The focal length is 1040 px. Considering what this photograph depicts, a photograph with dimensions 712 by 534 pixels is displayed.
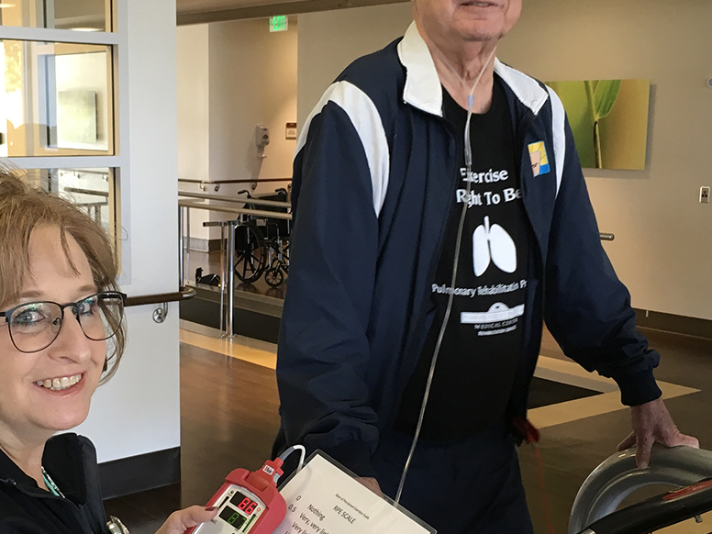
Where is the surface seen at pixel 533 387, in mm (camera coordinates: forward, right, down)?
(6676, 1129, 772)

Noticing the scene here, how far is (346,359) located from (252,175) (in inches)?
492

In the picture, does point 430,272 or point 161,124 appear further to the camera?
point 161,124

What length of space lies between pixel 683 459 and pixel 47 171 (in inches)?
126

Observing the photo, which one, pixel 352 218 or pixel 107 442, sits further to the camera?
pixel 107 442

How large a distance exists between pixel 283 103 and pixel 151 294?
9583 millimetres

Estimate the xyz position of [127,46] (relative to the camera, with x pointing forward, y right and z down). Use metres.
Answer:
(4.31, -0.96, -0.92)

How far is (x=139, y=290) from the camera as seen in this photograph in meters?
4.46

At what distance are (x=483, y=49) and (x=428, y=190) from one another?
9.1 inches

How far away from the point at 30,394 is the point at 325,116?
0.69m

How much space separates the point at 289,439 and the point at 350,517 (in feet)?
1.11

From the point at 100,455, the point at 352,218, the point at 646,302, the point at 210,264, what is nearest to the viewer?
the point at 352,218

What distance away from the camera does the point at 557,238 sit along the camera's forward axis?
1821mm

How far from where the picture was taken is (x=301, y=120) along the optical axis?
12.4m

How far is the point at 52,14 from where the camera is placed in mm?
4197

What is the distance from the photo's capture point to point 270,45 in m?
13.7

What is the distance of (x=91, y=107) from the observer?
4304 millimetres

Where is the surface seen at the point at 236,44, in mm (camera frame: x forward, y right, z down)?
(13478, -1562, -2889)

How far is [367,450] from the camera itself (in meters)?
1.41

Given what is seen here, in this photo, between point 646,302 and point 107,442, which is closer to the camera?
point 107,442

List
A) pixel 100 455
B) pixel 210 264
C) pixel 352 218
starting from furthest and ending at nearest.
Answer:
pixel 210 264
pixel 100 455
pixel 352 218

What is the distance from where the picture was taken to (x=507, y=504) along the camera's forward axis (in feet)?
5.99

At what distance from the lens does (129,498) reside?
4.49 meters
